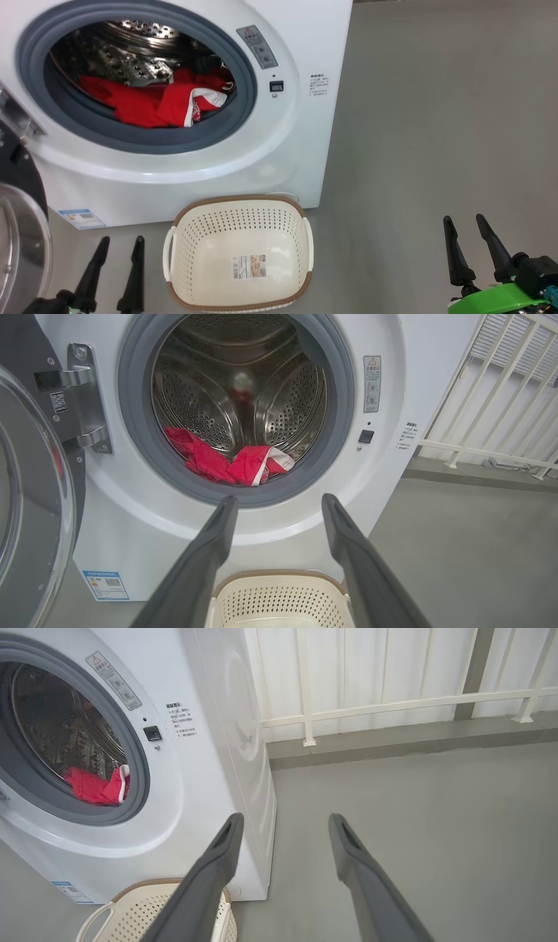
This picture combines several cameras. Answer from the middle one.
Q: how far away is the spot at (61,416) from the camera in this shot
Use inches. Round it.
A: 9 in
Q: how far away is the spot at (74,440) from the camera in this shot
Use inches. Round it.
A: 11 in
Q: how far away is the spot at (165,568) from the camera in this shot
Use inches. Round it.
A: 19 in
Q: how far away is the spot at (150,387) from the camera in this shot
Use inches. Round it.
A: 13 in
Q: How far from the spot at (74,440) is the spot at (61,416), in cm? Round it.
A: 4 cm
